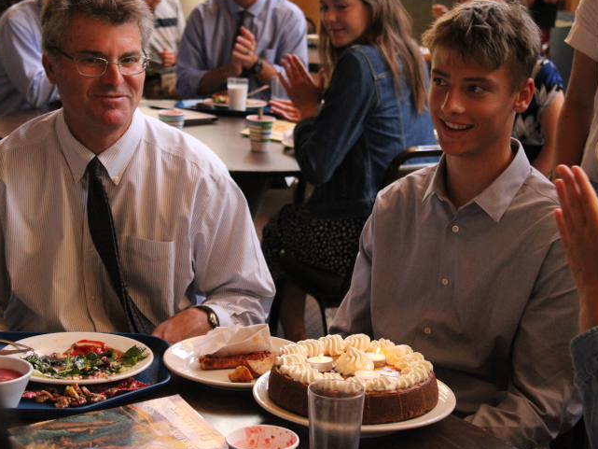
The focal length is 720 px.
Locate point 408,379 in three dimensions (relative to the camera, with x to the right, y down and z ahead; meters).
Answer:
(0.17, 0.24, 1.12)

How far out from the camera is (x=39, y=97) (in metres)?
3.52

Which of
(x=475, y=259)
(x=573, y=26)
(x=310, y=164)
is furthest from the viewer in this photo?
(x=310, y=164)

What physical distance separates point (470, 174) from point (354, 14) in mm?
1349

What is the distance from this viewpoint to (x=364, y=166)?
2.75m

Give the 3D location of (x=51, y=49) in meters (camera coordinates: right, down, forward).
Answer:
(-0.59, -0.42, 1.74)

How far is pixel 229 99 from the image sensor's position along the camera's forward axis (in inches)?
147

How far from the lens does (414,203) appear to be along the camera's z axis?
5.47ft

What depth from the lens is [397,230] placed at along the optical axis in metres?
1.66

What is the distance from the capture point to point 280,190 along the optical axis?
6.01 meters

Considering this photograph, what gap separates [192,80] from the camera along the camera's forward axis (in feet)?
14.1

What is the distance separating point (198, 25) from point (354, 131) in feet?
6.90

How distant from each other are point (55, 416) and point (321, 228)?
171 centimetres

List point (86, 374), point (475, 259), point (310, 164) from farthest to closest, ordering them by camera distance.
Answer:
point (310, 164)
point (475, 259)
point (86, 374)

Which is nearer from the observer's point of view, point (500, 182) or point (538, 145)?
point (500, 182)

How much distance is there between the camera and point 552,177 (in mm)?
2624

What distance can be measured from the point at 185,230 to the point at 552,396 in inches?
35.1

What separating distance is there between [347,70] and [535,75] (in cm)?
81

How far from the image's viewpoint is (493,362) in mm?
1537

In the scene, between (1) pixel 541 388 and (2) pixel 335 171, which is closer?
(1) pixel 541 388

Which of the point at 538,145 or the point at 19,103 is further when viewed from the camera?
the point at 19,103

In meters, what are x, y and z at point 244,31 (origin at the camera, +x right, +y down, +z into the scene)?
(-0.30, -1.06, 3.97)

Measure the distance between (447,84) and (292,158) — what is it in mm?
1331
